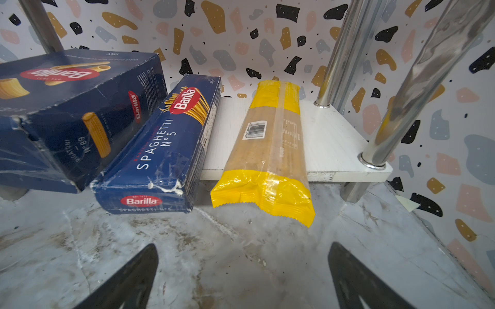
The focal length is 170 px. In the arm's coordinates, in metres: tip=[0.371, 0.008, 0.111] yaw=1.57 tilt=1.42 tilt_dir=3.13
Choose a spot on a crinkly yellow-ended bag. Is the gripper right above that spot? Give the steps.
Crinkly yellow-ended bag: pixel (267, 149)
Where the gripper would land: below the picture
Error right in the picture ≈ 0.023 m
Error up in the picture ≈ 0.096 m
Picture right, in the arm's axes = (cos(yaw), sin(yaw)) = (cos(1.57), sin(1.57)) = (0.001, 1.000)
Picture up, in the arm's axes = (-sin(yaw), cos(yaw)) = (-1.000, 0.001)
Move = error right × picture right + error up × picture up = 0.023 × (0.001, 1.000) + 0.096 × (-1.000, 0.001) = (-0.096, 0.023) m
New position = tip + move = (0.371, 0.008) + (-0.096, 0.023) = (0.275, 0.031) m
Distance to move = √((-0.096)² + 0.023²) = 0.099 m
Lined up (within 0.02 m)? 0.099 ≥ 0.02, so no
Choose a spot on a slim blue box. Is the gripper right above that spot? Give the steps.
Slim blue box: pixel (166, 144)
Where the gripper would land: below the picture
Error right in the picture ≈ -0.070 m
Error up in the picture ≈ 0.080 m
Picture right, in the arm's axes = (cos(yaw), sin(yaw)) = (cos(1.57), sin(1.57)) = (0.001, 1.000)
Picture up, in the arm's axes = (-sin(yaw), cos(yaw)) = (-1.000, 0.001)
Move = error right × picture right + error up × picture up = -0.070 × (0.001, 1.000) + 0.080 × (-1.000, 0.001) = (-0.080, -0.070) m
New position = tip + move = (0.371, 0.008) + (-0.080, -0.070) = (0.291, -0.062) m
Distance to move = √((-0.080)² + (-0.070)²) = 0.106 m
Lined up (within 0.02 m)? 0.106 ≥ 0.02, so no
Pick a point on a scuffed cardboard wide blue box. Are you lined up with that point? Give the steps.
Scuffed cardboard wide blue box: pixel (80, 107)
Where the gripper would land: below the picture
Error right in the picture ≈ -0.145 m
Error up in the picture ≈ 0.094 m
Picture right, in the arm's axes = (cos(yaw), sin(yaw)) = (cos(1.57), sin(1.57)) = (0.001, 1.000)
Picture up, in the arm's axes = (-sin(yaw), cos(yaw)) = (-1.000, 0.001)
Move = error right × picture right + error up × picture up = -0.145 × (0.001, 1.000) + 0.094 × (-1.000, 0.001) = (-0.094, -0.145) m
New position = tip + move = (0.371, 0.008) + (-0.094, -0.145) = (0.277, -0.137) m
Distance to move = √((-0.094)² + (-0.145)²) = 0.173 m
Lined up (within 0.02 m)? 0.173 ≥ 0.02, so no
